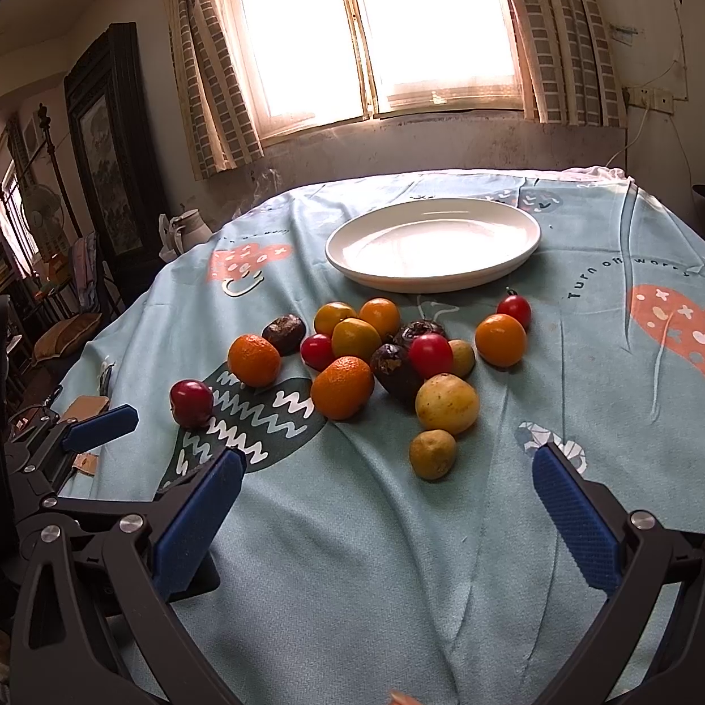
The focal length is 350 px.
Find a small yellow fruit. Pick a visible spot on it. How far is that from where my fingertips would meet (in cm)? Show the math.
Where the fingertips would meet: at (392, 444), depth ≈ 12.9 cm
Small yellow fruit: at (433, 450), depth ≈ 18.3 cm
Forward = object depth − fingertip depth = 18.3 − 12.9 = 5.4 cm
Right of the fingertips ≈ 2.3 cm
Down from the fingertips ≈ 1.9 cm
Distance = √(forward² + right² + down²) = √(5.4² + 2.3² + 1.9²) = 6.2 cm
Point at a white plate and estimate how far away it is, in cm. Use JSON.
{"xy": [423, 246], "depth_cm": 42.3}
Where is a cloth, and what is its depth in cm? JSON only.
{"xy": [367, 581], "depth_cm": 14.3}
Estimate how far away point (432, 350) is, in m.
0.23
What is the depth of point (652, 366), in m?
0.20
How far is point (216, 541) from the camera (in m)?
0.17
